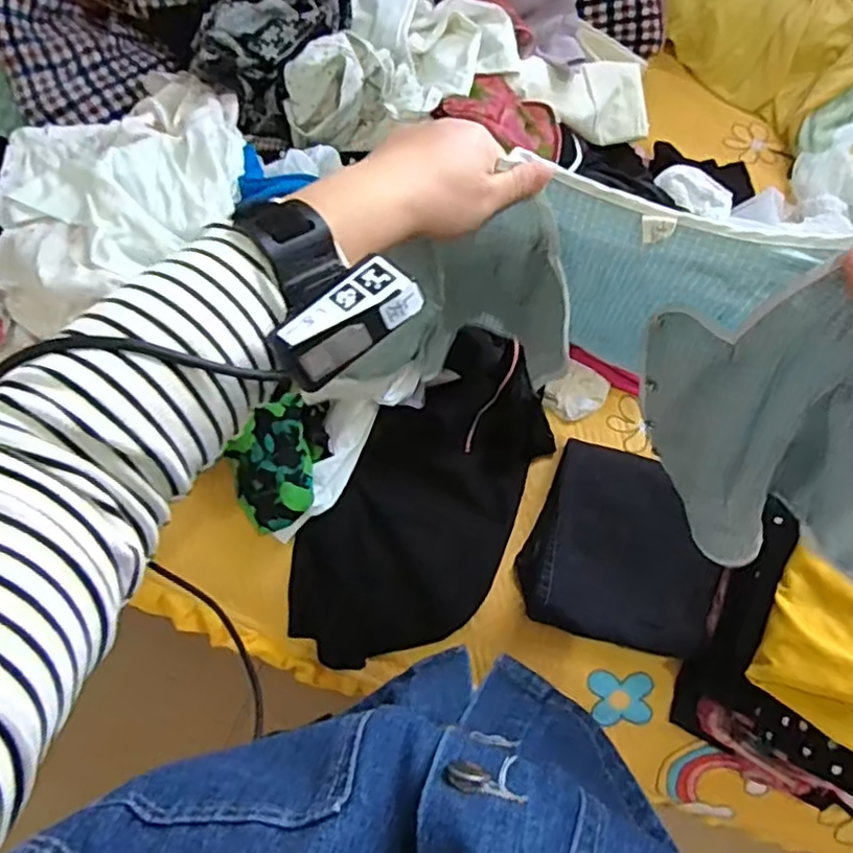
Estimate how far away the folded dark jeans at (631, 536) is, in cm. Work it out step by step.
Edge pixels: (517, 555), (716, 605)
True span: about 27.6 cm
Span in pixels = sqrt((716 - 517)^2 + (605 - 555)^2) = 205 px
Focal length: about 680 px
Distance from the camera = focal length * true span / span in pixels = 680 * 27.6 / 205 = 91.6 cm
